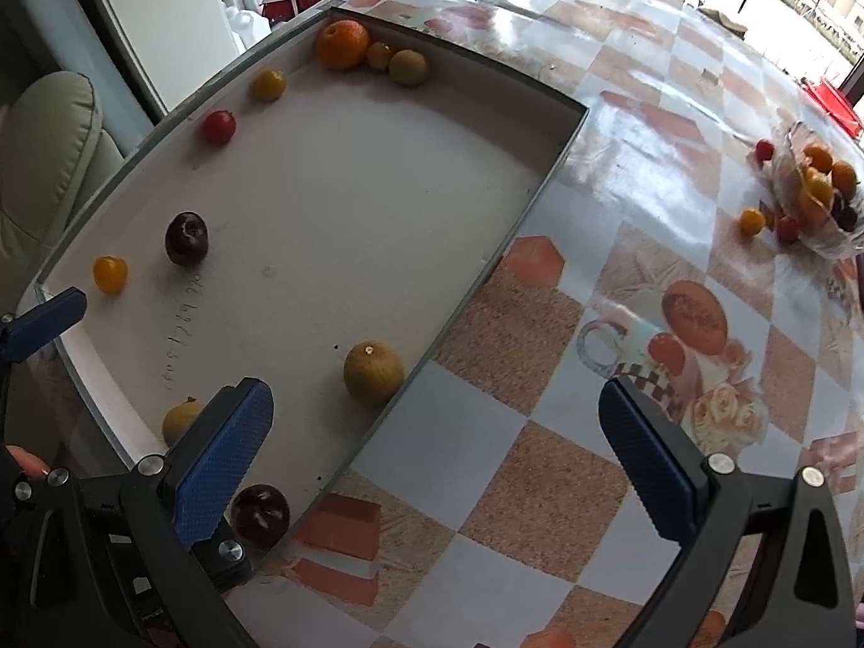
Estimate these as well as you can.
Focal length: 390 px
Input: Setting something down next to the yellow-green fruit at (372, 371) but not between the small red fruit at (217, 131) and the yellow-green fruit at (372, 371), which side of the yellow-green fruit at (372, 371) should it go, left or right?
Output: Right.
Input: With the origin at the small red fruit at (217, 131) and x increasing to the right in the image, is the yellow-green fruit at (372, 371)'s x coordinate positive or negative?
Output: Positive.
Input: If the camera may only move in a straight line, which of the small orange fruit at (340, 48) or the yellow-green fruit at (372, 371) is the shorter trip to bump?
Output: The yellow-green fruit.
